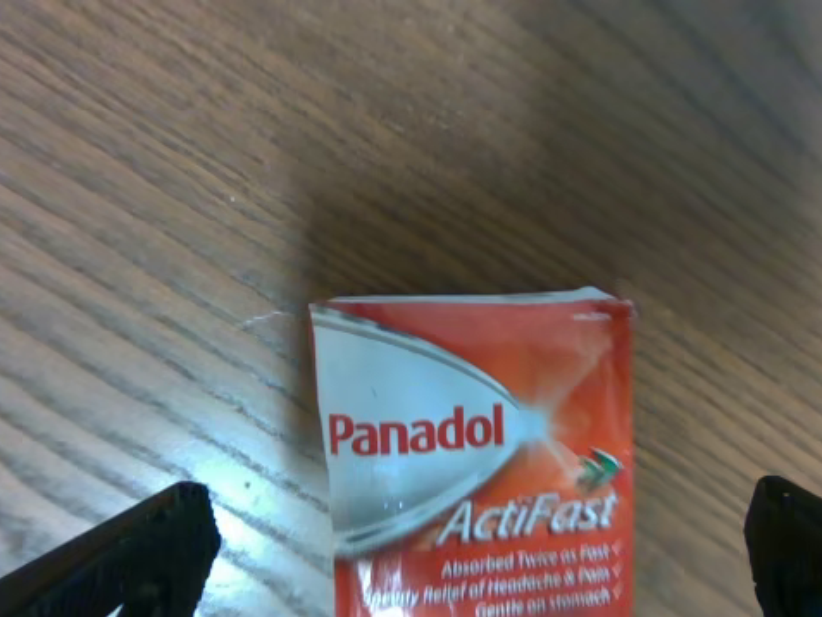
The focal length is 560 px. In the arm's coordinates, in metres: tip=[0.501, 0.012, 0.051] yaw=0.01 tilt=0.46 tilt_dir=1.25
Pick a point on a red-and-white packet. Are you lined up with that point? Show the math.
Red-and-white packet: at (476, 385)
Spot straight below the gripper: (446, 469)
Gap right in the image ≈ 0.006 m
Gap up in the image ≈ 0.018 m
Image right, in the arm's axes = (cos(yaw), sin(yaw)) = (cos(0.01), sin(0.01)) = (1.000, 0.010)
Image up, in the arm's axes = (-sin(yaw), cos(yaw)) = (-0.010, 1.000)
Move = gap right × image right + gap up × image up = 0.006 × (1.000, 0.010) + 0.018 × (-0.010, 1.000) = (0.006, 0.018) m
New position = tip + move = (0.501, 0.012) + (0.006, 0.018) = (0.507, 0.030) m
Distance to move = √(0.006² + 0.018²) = 0.019 m
Lined up (within 0.02 m)? 0.019 < 0.02, so yes
